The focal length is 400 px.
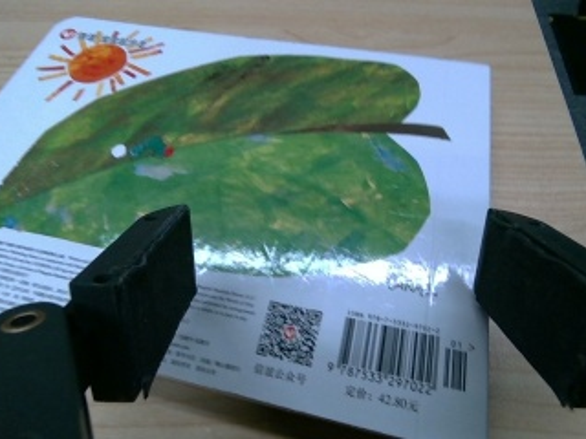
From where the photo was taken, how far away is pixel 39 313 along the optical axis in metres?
0.062

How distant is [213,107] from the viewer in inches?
5.71

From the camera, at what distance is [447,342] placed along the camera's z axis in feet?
0.286

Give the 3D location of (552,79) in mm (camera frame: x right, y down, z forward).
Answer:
(106, -57, 159)

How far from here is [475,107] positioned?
0.473 feet

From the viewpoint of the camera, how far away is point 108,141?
13.8cm

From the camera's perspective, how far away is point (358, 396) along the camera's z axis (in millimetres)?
94

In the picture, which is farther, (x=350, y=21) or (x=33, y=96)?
(x=350, y=21)

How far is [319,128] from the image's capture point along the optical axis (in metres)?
0.138

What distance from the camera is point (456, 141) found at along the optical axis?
0.135 m

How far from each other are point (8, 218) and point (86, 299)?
3.43 inches

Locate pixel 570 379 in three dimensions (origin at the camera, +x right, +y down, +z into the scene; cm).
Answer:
(4.6, 2.7, 6.5)

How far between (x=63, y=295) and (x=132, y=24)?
12.6cm

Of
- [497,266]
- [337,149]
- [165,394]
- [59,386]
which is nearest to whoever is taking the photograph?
[59,386]

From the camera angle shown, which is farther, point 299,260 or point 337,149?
point 337,149

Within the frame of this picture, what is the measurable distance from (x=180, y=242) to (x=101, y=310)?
0.95 inches

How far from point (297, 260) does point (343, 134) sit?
0.050 m

